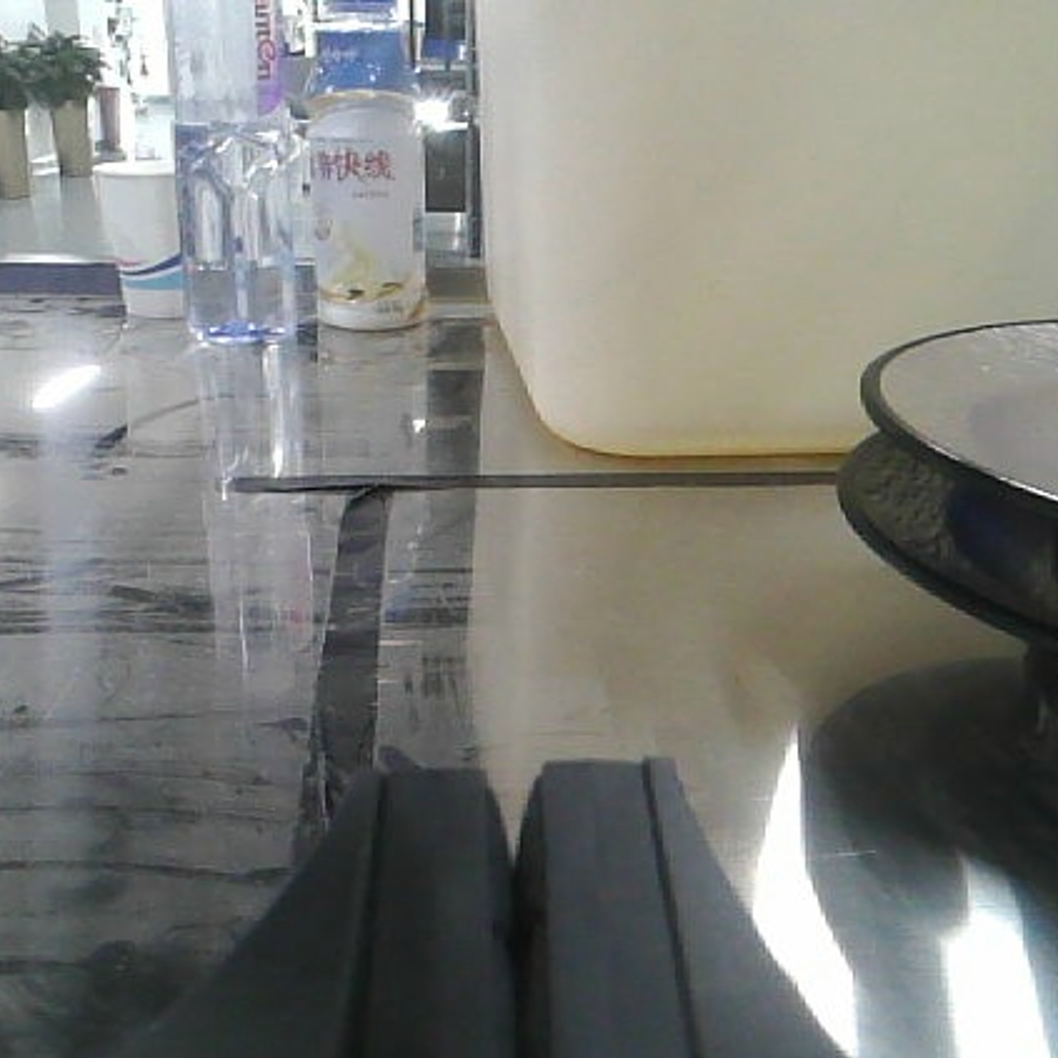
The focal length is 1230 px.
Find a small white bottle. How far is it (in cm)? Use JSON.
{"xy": [366, 138], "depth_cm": 66.3}
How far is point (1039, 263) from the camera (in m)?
0.466
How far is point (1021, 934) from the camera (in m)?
0.233
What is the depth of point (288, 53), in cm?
62.0
